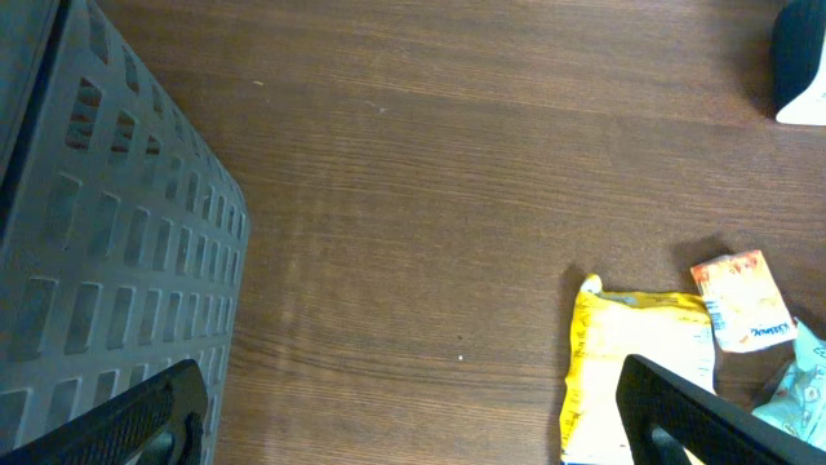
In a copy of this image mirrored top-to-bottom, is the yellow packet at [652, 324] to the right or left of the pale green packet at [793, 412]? Left
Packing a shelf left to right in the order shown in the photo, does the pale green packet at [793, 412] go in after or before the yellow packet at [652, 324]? After
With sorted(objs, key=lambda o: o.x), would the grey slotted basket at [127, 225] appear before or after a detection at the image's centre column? Before
